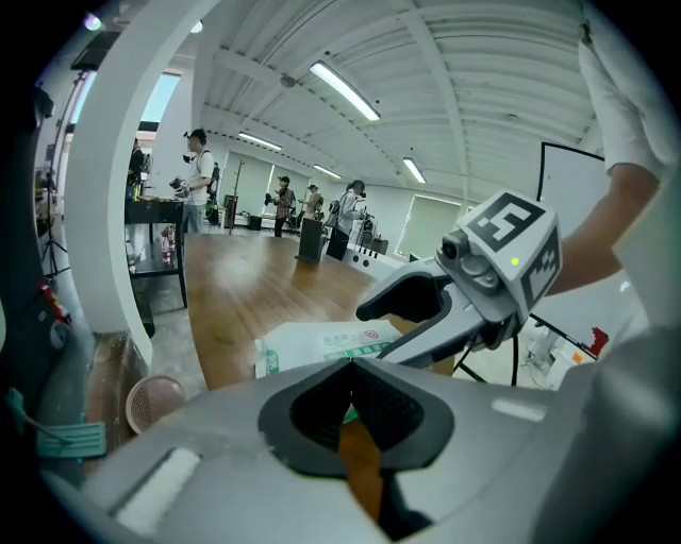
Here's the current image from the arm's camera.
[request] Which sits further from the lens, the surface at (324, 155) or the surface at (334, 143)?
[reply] The surface at (324, 155).
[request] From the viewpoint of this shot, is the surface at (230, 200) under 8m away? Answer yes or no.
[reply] Yes.
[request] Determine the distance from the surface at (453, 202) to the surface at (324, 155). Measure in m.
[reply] 3.89m.
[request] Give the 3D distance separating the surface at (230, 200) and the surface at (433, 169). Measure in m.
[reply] 5.58m.
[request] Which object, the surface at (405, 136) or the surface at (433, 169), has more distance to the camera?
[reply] The surface at (433, 169).
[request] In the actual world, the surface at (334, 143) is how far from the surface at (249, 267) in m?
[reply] 4.36m.
